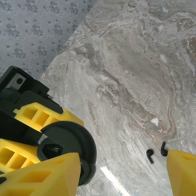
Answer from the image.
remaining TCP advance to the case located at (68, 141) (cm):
2.3
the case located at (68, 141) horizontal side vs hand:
left
